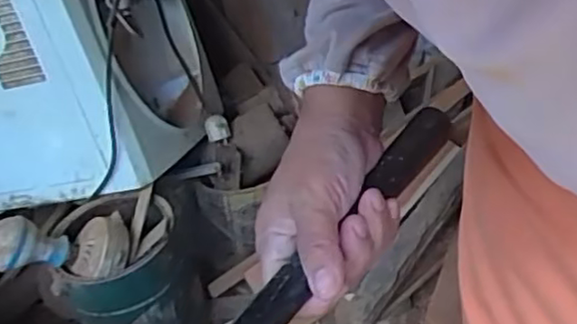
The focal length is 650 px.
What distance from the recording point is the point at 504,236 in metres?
0.515

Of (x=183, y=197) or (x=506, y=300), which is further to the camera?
(x=183, y=197)

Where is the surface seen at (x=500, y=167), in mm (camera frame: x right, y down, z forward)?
(171, 5, 503)

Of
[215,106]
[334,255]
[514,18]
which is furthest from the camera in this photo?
[215,106]

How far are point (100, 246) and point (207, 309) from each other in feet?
0.864

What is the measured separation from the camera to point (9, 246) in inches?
35.82

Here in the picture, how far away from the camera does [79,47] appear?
2.970ft

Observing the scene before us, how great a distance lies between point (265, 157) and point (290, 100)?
0.140m

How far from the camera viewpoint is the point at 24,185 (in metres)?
1.058

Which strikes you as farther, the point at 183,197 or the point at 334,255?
the point at 183,197

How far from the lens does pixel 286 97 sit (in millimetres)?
1279

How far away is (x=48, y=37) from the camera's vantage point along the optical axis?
0.902 m

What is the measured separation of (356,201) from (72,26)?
653 millimetres

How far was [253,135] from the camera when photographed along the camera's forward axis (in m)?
1.183

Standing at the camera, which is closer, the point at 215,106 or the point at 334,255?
the point at 334,255

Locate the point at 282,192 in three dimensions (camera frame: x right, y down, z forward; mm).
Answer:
(-2, 16, 358)

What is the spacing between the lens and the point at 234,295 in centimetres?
115.5

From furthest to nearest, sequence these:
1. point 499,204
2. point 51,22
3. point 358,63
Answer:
point 51,22 → point 499,204 → point 358,63

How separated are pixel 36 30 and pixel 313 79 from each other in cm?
64.1

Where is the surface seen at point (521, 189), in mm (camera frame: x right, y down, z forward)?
(184, 22, 491)

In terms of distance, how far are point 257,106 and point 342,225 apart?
92.2 centimetres

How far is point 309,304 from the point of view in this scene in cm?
33.8

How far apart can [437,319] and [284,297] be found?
27.91 inches
